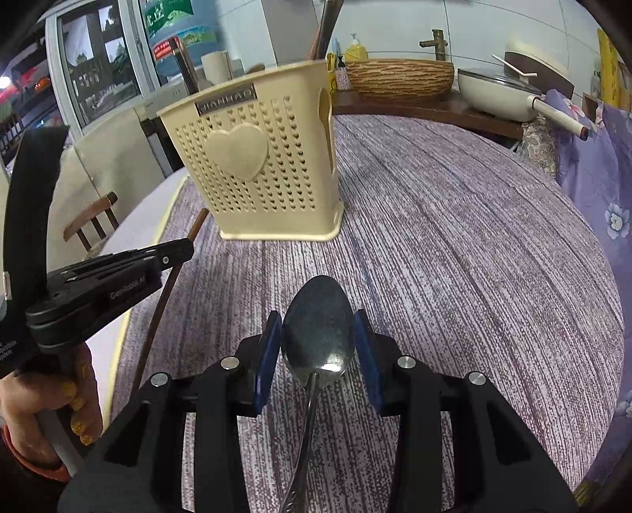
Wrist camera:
In the comparison between the metal spoon near x=318, y=343 and the spot at x=369, y=88, the closer to the camera is the metal spoon near x=318, y=343.
Looking at the spot at x=346, y=404 and the spot at x=271, y=268, what sits nearer the lens is the spot at x=346, y=404.
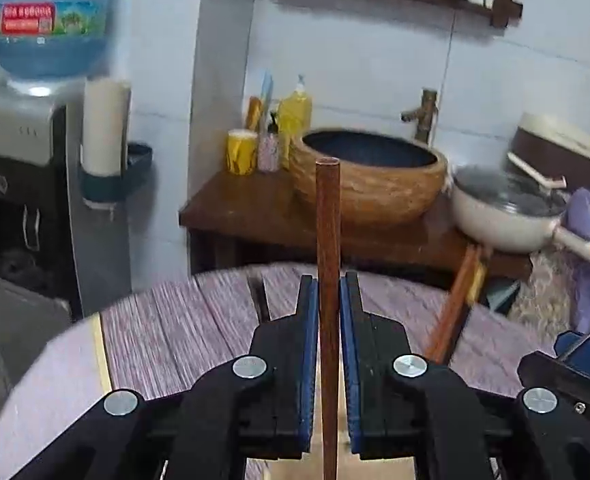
In the comparison between the sink bowl near x=368, y=185 and the purple striped table near x=191, y=335, the closer to the camera is the purple striped table.
Looking at the spot at x=191, y=370 and the spot at x=391, y=152, what sits nearer the lens is the spot at x=191, y=370.
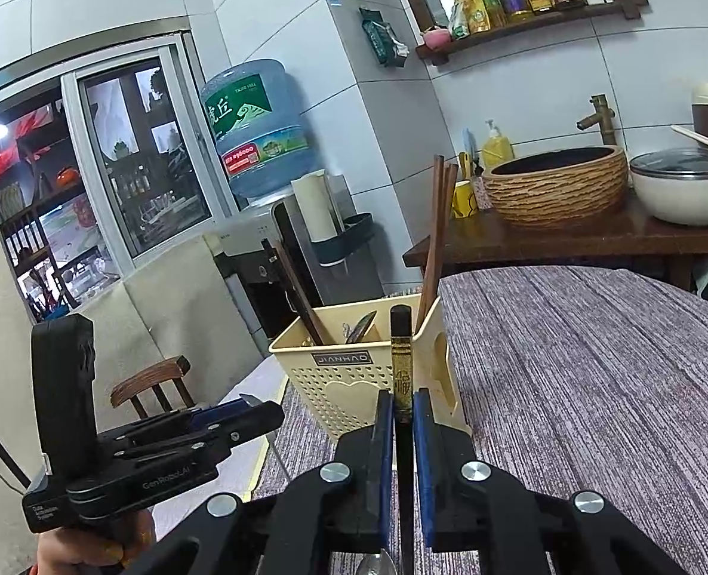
In the comparison between the black chopstick near x=403, y=399 and the spot at x=580, y=319, the closer to the camera is the black chopstick near x=403, y=399.
Looking at the spot at x=214, y=155 and the spot at x=140, y=408, what sits nearer the lens is the spot at x=140, y=408.
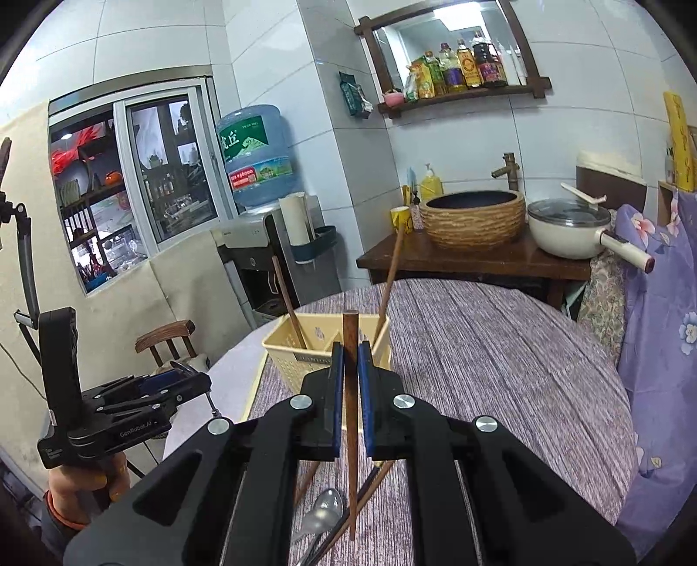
In the comparison between the spot at x=255, y=230 and the tablecloth near x=500, y=356, the closer to the camera is the tablecloth near x=500, y=356.
Looking at the spot at x=258, y=385 and the spot at x=366, y=126, what sits nearer the lens is the spot at x=258, y=385.
